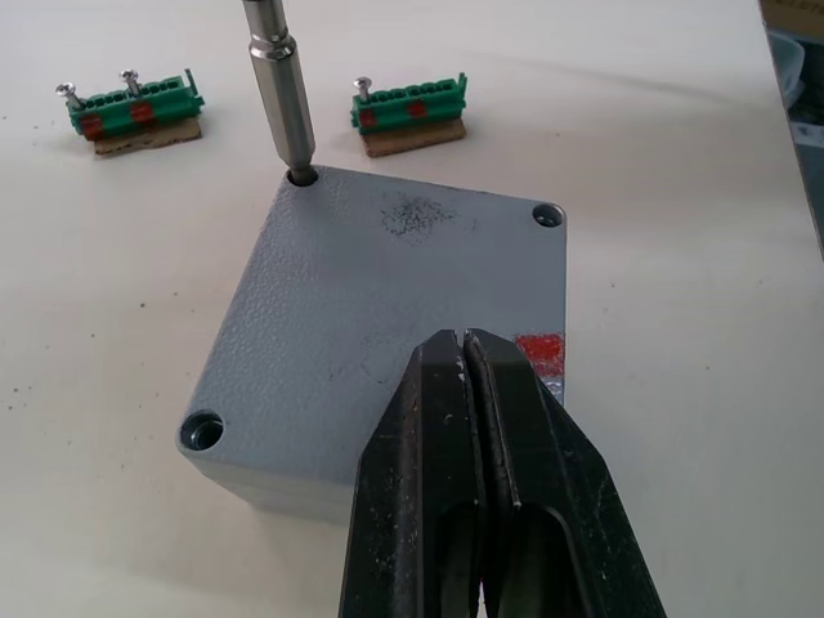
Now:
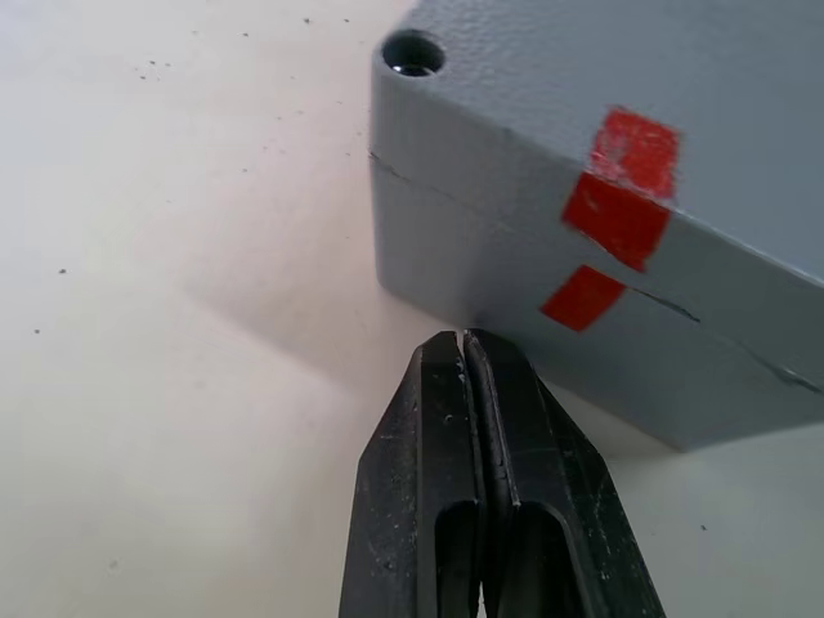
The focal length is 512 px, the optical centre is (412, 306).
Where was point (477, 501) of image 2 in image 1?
on the gripper
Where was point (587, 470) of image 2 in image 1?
on the gripper
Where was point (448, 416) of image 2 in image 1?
on the gripper
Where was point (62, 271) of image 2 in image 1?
out of view
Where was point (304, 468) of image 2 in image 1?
out of view
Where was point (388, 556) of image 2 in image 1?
on the gripper
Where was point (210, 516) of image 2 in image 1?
out of view
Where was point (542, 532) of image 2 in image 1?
on the gripper
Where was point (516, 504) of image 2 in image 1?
on the gripper
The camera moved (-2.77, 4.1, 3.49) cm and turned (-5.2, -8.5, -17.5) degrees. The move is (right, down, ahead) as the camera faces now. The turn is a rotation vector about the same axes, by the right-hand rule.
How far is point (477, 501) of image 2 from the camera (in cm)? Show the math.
Same point in image 1: it moves with the camera, so can't triangulate
Depth ≈ 5.7 cm
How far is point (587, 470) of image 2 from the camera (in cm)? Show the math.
Same point in image 1: it moves with the camera, so can't triangulate
Depth ≈ 6.3 cm
